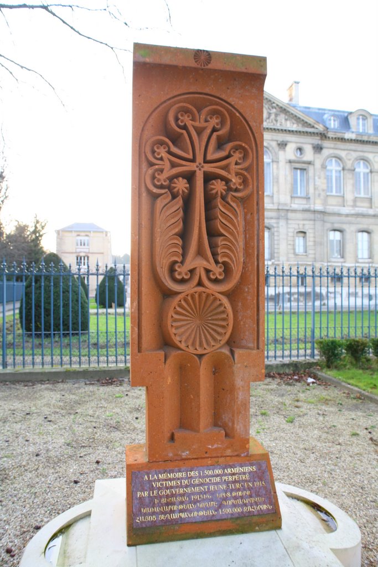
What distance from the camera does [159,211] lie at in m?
2.35

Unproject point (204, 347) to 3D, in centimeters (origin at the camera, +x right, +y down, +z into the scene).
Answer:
(9, 38, 239)

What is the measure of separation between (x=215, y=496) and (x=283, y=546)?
423mm

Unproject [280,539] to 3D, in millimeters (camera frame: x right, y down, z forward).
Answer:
(495, 1380, 2176)

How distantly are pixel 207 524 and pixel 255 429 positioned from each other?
10.6 ft

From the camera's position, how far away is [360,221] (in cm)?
3048

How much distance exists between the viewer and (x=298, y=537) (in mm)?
2230

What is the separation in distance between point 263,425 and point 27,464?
9.67 feet

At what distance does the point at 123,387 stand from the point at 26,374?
1985 millimetres

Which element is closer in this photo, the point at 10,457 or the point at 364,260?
the point at 10,457

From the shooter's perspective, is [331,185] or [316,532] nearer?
[316,532]

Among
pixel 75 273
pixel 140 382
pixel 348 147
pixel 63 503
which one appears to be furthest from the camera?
pixel 348 147

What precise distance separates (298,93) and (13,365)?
3242cm

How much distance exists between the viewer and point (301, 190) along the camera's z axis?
2945 centimetres

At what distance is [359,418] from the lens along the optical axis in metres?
5.68

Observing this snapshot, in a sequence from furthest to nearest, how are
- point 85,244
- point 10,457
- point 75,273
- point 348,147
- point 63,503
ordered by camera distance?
1. point 85,244
2. point 348,147
3. point 75,273
4. point 10,457
5. point 63,503

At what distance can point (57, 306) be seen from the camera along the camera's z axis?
1155 cm

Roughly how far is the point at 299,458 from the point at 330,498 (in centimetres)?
85

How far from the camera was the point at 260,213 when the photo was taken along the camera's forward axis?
99.4 inches

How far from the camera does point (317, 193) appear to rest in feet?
96.5

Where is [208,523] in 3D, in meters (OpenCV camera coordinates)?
(0.11, 1.30, 2.18)

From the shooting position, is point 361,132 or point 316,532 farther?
point 361,132

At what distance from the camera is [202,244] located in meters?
2.43
